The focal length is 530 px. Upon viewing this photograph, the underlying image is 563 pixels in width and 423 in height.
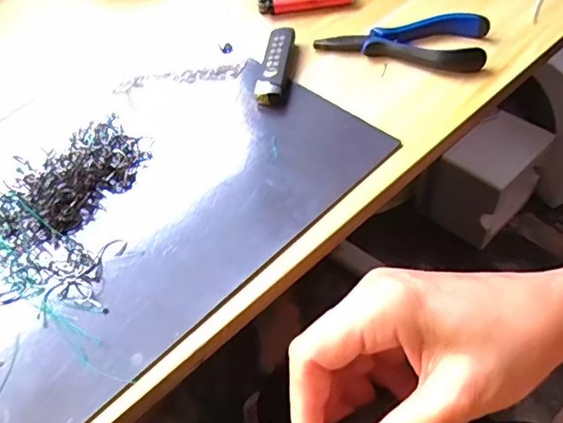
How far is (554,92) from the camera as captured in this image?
110.3 centimetres

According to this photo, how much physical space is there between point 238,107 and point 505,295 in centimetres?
21.9

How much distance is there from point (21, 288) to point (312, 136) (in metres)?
0.196

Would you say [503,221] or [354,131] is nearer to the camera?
[354,131]

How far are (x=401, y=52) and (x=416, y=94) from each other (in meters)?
0.032

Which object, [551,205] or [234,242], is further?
[551,205]

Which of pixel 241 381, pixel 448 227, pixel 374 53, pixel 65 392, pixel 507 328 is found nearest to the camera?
pixel 507 328

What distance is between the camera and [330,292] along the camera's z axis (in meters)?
1.168

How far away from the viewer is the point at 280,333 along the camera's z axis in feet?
3.680

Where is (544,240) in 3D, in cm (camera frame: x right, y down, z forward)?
(61.8, 6.9, 124.8)

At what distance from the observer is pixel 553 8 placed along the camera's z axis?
0.427 metres

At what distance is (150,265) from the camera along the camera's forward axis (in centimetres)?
29.6

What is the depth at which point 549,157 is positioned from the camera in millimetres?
1239

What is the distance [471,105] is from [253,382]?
85.4cm

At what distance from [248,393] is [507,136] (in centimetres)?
77.3

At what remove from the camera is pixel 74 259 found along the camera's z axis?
0.300m

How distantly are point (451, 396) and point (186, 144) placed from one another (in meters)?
0.229

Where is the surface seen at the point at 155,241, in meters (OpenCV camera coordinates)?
(-0.073, 0.017, 0.307)

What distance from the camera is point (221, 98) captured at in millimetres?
382

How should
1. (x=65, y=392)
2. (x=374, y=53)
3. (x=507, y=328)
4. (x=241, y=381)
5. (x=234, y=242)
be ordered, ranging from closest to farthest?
1. (x=507, y=328)
2. (x=65, y=392)
3. (x=234, y=242)
4. (x=374, y=53)
5. (x=241, y=381)

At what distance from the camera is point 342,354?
23.4cm

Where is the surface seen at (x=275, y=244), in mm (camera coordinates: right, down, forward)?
(-3, 18, 299)
